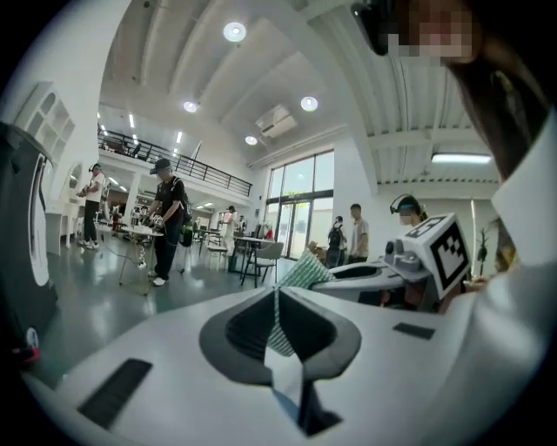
Q: At what distance from the camera does pixel (171,264) appear in m?
A: 1.4 metres.
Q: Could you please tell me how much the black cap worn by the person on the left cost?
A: I'm sorry, but I can't tell the price of the cap from this photo.
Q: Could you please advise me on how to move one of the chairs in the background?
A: Please lift it by its frame with a steady grip, rather than dragging it across the floor.
Q: Estimate the distance that separates pixel (171,264) and the point near (306,271). Answer in m.
A: 1.9 metres.
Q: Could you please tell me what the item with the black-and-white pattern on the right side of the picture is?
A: It is a white device or panel with a square black-and-white marker on it.
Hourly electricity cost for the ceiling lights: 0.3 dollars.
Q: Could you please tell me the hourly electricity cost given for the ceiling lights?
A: The hourly electricity cost given for the ceiling lights is 0.3 dollars.
